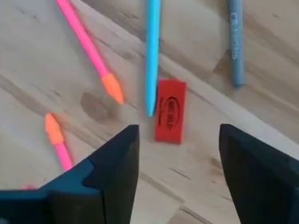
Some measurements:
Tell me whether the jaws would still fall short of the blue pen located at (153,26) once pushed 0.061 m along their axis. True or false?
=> True
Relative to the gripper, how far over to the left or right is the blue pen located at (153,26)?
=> Roughly 1.4 cm to the left.
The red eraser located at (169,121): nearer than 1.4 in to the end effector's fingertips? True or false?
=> False
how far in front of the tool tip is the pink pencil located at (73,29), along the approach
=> Approximately 10.5 cm.
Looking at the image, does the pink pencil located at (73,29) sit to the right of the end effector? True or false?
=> False
